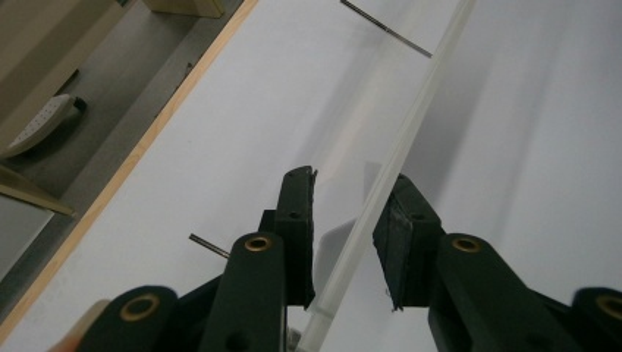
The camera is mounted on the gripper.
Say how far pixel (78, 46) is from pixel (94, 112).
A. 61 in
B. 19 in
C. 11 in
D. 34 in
B
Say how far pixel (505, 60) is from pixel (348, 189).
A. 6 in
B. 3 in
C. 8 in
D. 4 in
C
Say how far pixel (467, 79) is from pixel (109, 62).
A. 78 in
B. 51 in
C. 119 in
A
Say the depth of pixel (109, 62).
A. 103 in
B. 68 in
B
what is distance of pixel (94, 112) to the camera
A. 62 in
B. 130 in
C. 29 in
A
